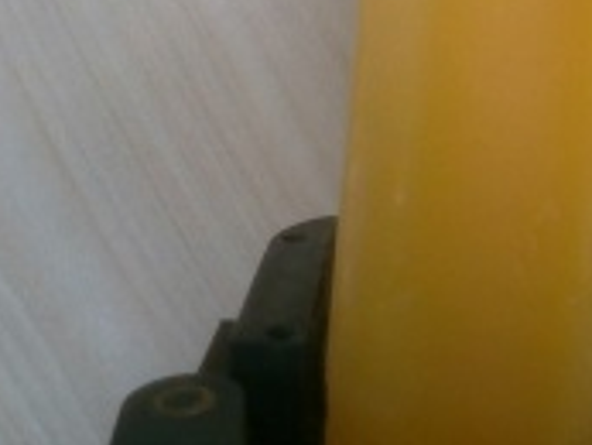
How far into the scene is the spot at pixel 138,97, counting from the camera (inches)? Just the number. 5.4
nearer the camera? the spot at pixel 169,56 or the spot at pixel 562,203 spot at pixel 562,203
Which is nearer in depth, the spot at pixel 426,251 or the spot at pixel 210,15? spot at pixel 426,251
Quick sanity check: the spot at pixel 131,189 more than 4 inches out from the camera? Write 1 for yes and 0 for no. 1
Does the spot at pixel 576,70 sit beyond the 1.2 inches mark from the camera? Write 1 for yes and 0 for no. 1
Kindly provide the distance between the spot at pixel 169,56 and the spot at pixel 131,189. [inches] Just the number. 1.0
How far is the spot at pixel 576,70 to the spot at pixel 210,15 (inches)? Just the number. 3.3
